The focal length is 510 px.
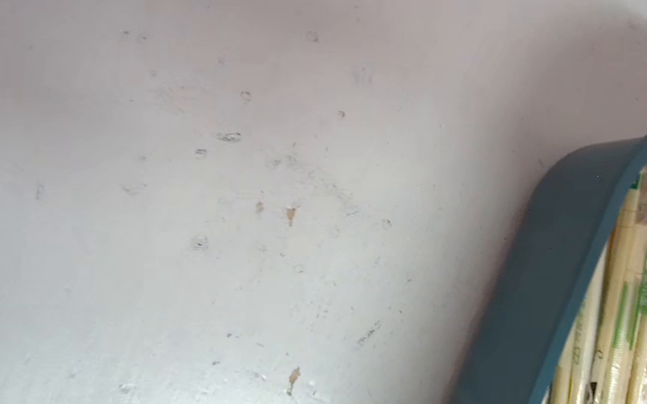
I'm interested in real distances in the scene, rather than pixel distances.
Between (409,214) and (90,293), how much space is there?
0.395 ft

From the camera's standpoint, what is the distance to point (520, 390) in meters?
0.17

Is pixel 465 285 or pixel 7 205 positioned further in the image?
pixel 465 285

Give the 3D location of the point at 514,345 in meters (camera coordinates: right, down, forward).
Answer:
(0.073, 0.051, 0.182)

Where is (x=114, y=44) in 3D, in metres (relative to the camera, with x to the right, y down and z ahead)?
(-0.068, -0.049, 0.182)

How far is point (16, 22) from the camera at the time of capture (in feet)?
0.58

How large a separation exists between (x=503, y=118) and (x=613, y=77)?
2.44 inches

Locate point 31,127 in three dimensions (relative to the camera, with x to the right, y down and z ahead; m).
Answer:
(-0.093, -0.022, 0.179)

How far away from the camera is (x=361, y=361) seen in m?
0.21

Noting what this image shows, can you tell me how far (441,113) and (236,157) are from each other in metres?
0.08

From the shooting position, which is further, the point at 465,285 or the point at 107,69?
the point at 465,285

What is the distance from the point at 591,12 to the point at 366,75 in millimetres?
111

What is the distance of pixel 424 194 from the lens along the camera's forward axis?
209mm

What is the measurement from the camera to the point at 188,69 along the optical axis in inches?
7.37

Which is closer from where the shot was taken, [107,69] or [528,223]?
[107,69]

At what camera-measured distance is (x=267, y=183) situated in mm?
196

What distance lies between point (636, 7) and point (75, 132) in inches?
9.48

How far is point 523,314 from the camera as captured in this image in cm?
18.4

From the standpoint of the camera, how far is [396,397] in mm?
214

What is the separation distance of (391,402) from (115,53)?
0.16 m

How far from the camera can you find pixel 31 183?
181 millimetres
